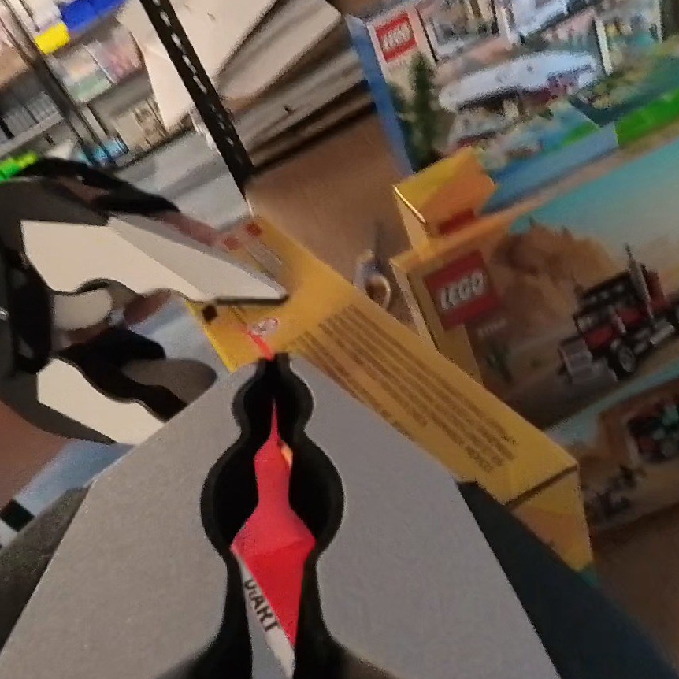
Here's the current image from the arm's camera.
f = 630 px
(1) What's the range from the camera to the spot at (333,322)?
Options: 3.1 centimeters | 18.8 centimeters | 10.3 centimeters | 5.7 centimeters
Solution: 18.8 centimeters
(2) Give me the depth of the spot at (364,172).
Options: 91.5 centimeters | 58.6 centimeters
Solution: 91.5 centimeters
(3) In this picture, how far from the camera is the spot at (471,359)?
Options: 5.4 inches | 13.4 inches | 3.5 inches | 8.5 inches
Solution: 13.4 inches
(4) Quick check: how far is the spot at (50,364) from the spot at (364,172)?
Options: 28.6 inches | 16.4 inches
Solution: 28.6 inches
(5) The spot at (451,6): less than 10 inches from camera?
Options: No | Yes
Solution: No
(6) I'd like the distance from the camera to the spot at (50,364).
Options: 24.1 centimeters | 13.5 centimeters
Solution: 24.1 centimeters
